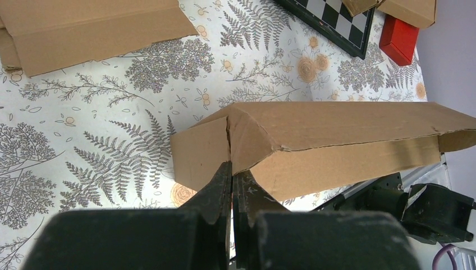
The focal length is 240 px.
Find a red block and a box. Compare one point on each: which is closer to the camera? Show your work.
Red block: at (399, 37), depth ≈ 51.1 cm
Box: at (79, 31), depth ≈ 25.2 cm
Compare the depths: 25.2 < 51.1
Closer to the camera: box
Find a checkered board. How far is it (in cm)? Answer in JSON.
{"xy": [324, 14], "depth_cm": 42.0}
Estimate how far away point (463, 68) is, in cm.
54.7
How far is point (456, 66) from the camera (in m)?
0.56
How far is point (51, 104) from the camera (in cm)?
25.8
